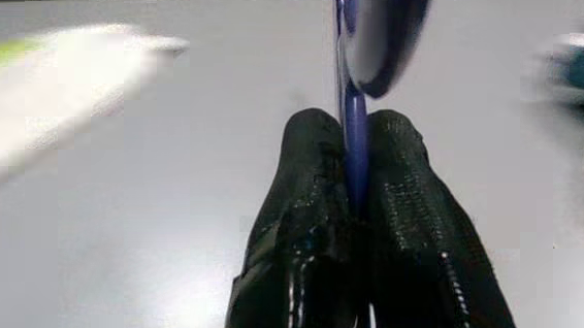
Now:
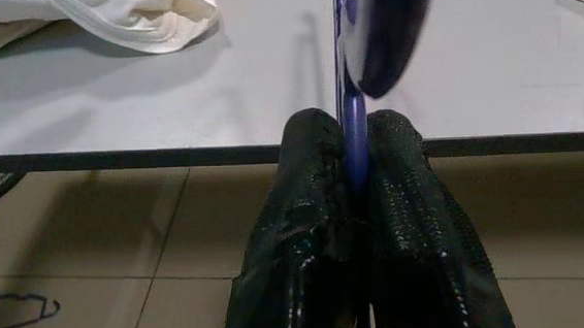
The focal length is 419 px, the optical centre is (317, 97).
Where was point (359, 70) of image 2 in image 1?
on the gripper
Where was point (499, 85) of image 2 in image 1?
out of view
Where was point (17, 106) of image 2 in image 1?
out of view
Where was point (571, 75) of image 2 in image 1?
out of view
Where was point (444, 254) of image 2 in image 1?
on the gripper
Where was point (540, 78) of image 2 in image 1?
out of view
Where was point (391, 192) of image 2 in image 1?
on the gripper
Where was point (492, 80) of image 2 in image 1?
out of view
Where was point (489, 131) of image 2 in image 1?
out of view
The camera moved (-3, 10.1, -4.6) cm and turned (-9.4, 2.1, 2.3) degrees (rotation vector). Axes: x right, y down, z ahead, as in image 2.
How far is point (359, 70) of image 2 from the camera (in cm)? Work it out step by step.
Same point in image 1: it moves with the camera, so can't triangulate
Estimated depth ≈ 6.2 cm
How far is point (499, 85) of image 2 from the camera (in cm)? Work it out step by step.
Same point in image 1: out of view, so can't triangulate
Estimated depth ≈ 25.4 cm
